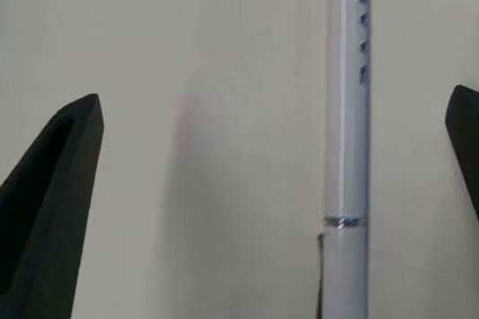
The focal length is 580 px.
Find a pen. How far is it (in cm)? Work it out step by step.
Location: (347, 102)
Opposite edges: (325, 134), (368, 134)
Span in the image = 368 - 325 = 43 px
True span: about 1.0 cm
Distance = focal length * true span / span in the image = 580 * 1.0 / 43 = 13.5 cm
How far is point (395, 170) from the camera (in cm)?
13.2
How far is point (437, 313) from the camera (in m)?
0.126
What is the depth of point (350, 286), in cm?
13.4
